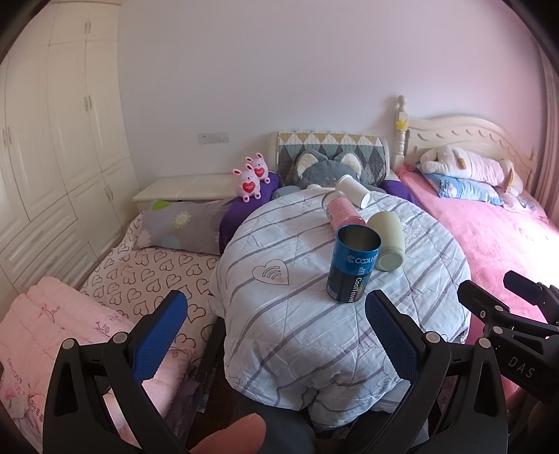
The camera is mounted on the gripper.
(1) Who's closer to the camera, the grey cat cushion at 327,168 or the white cup at 352,191?
Solution: The white cup.
(2) The blue can-shaped cup at 352,264: less than 10 centimeters from camera?
Solution: No.
(3) Which one is closer up, the heart-print bed at 147,272 or the pink cup at 342,213?
Solution: The pink cup is nearer.
(4) Quick one: depth of the pale green cup at 388,241?
Solution: About 34.1 centimeters from the camera.
(5) How far back from the lens is pixel 380,284?
Solution: I'd estimate 33.2 centimeters.
